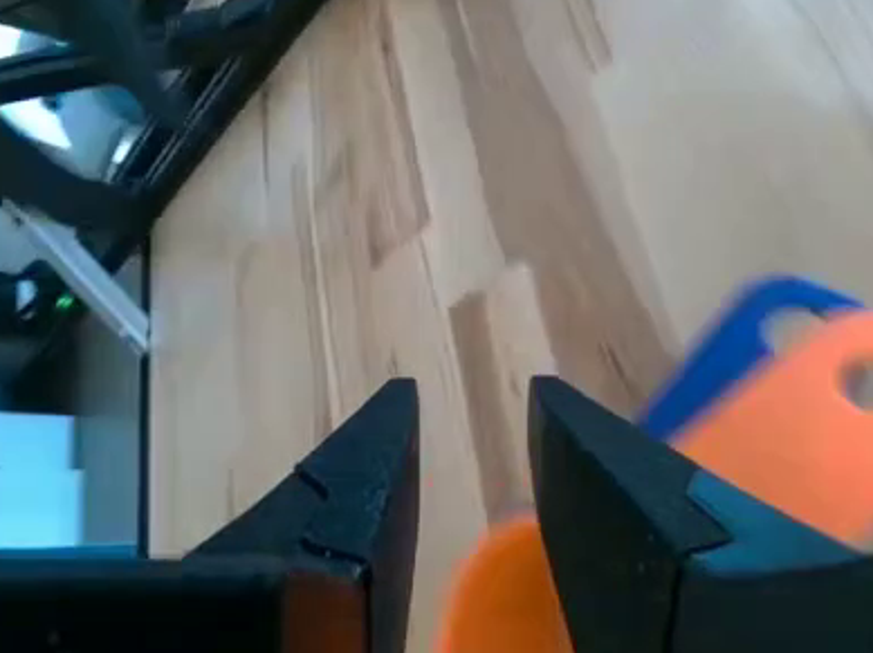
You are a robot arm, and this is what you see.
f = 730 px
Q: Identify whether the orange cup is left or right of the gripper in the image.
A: Right
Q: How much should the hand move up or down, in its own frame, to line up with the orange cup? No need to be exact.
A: Down by 9 centimeters
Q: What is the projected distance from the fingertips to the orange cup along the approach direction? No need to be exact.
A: 4 centimeters
